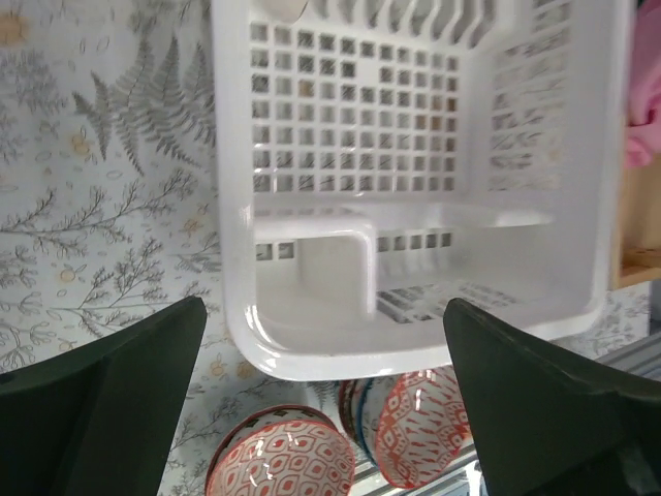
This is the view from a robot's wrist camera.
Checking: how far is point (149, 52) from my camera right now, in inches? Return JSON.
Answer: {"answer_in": 11.7}
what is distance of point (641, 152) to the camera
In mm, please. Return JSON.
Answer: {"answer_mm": 529}
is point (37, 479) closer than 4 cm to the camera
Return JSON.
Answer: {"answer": false}
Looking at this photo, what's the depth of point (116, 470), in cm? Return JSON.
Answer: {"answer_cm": 8.9}
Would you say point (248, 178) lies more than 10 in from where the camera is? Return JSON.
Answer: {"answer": false}
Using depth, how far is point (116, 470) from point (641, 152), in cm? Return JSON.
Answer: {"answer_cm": 66.2}
